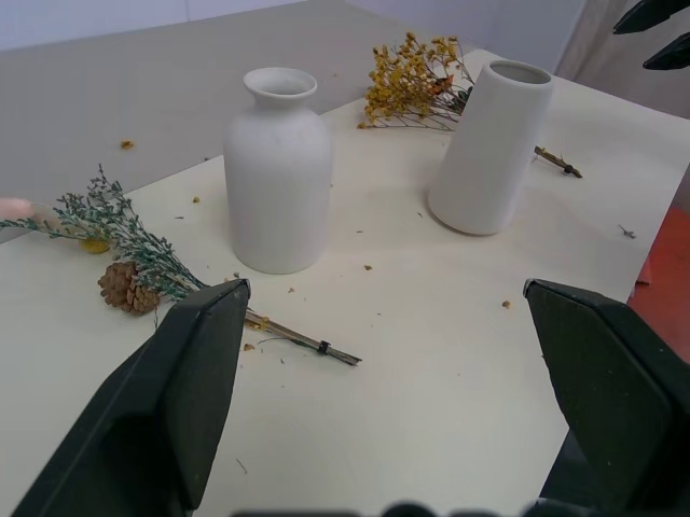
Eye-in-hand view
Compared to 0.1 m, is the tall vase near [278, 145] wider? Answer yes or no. No.
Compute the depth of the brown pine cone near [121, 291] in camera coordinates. 27.7 cm or so.
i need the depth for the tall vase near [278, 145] Its depth is about 26.8 cm.
